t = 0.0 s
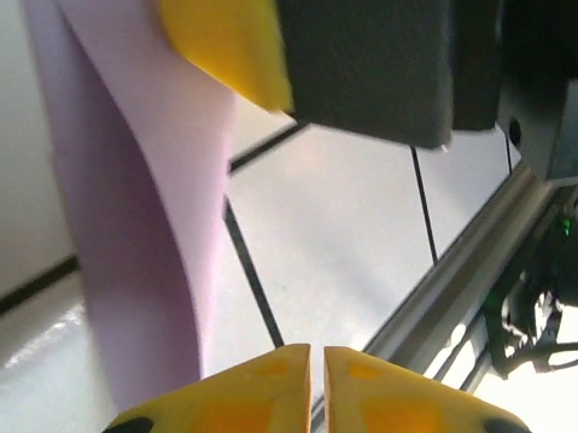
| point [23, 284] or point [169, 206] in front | point [23, 284] |
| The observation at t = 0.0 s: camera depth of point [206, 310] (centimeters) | 14.0 |
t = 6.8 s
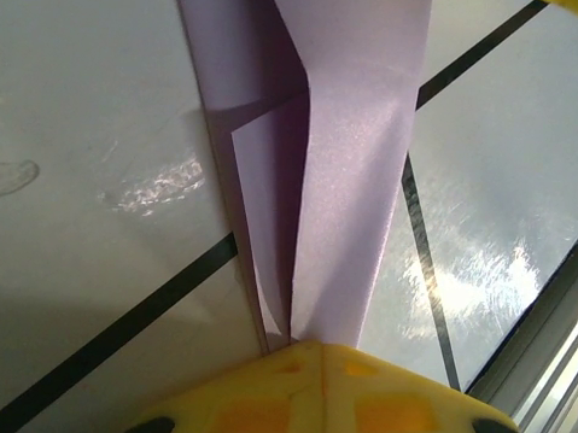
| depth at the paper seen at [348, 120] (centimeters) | 8.1 |
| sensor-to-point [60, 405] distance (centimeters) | 6.6 |
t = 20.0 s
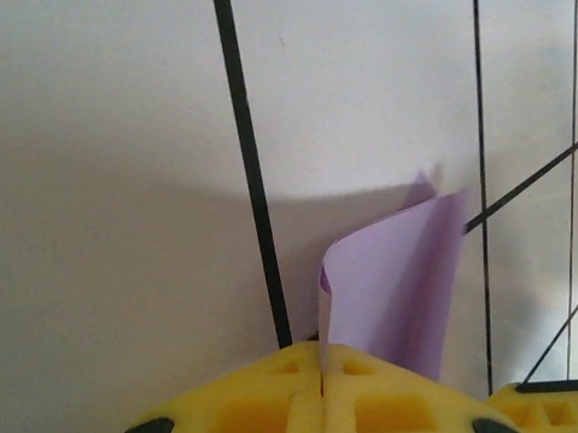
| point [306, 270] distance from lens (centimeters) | 11.3 |
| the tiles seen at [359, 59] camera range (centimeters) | 11.5 |
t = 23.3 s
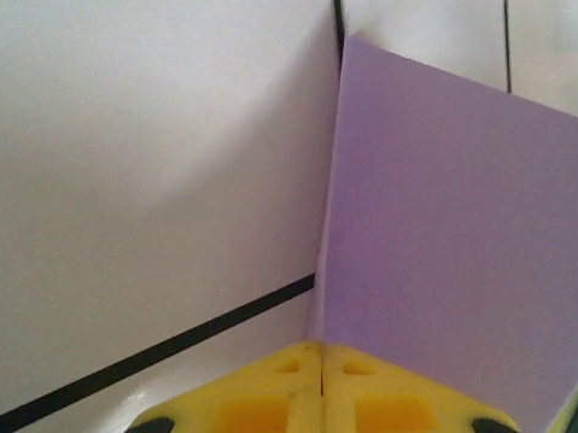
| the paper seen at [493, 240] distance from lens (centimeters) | 10.0 |
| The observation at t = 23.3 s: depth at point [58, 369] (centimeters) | 8.7 |
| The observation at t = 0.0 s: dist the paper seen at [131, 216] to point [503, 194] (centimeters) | 23.9 |
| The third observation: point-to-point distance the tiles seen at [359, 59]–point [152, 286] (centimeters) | 7.2 |
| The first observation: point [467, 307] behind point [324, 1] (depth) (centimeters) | 18.6 |
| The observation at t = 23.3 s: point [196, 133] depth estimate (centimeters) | 10.0 |
